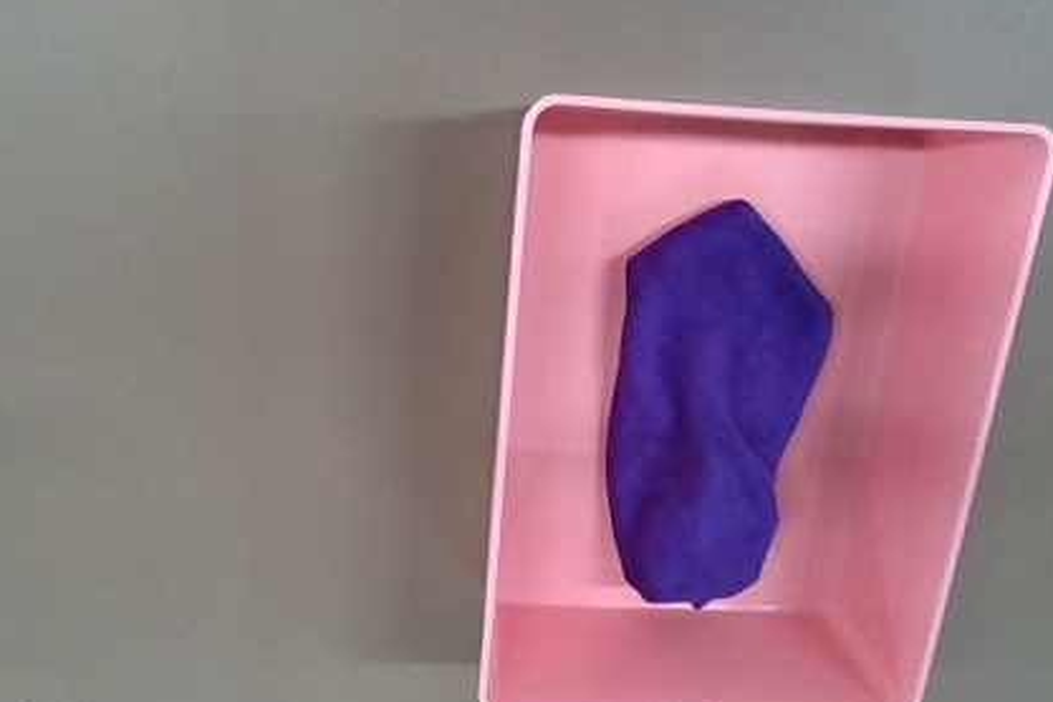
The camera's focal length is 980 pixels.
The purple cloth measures 4 inches across.
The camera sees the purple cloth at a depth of 21 inches.
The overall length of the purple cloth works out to 9 inches.
